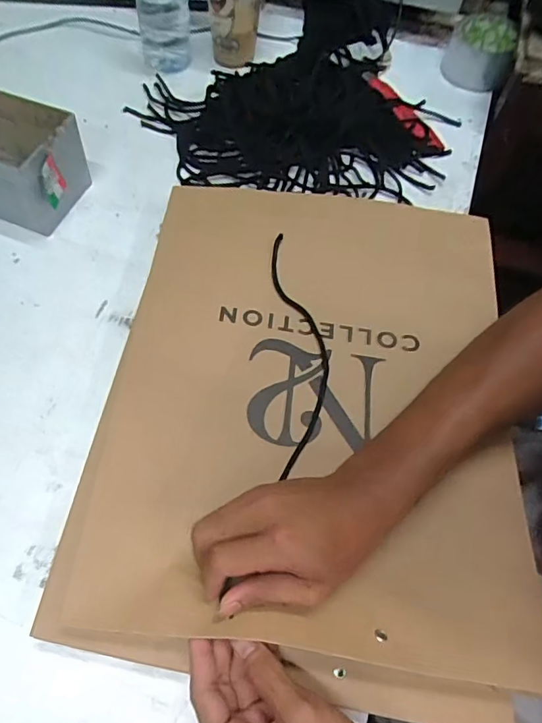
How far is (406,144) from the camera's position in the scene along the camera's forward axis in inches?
24.31

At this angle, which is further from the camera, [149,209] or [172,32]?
[172,32]

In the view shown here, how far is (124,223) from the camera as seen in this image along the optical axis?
54.4cm

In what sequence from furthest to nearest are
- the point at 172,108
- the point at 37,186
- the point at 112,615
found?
the point at 172,108 → the point at 37,186 → the point at 112,615

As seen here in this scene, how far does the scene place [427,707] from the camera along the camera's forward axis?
30.0cm

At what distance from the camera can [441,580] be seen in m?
0.34

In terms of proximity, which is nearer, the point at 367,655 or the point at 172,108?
the point at 367,655

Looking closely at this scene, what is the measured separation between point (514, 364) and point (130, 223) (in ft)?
1.35

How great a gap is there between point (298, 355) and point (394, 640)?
234 millimetres

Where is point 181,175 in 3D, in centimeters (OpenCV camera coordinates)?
(-11.3, -21.5, 59.5)

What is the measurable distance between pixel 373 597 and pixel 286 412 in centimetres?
15.6

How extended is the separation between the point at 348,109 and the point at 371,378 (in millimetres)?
328

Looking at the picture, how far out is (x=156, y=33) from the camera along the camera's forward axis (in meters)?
0.68

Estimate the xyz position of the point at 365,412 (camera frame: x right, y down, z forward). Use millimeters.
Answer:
(77, 49, 414)

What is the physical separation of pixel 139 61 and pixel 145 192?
0.845ft

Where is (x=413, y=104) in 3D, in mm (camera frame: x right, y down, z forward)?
(173, -316, 676)

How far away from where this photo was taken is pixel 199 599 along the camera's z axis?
30.5 cm

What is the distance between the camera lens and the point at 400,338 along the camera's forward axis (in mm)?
455

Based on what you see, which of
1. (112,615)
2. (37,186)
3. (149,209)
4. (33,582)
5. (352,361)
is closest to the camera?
(112,615)

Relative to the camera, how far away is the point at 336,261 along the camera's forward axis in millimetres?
475

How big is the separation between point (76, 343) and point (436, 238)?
368 millimetres

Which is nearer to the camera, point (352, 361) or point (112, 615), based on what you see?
point (112, 615)

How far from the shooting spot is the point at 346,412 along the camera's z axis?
412 millimetres
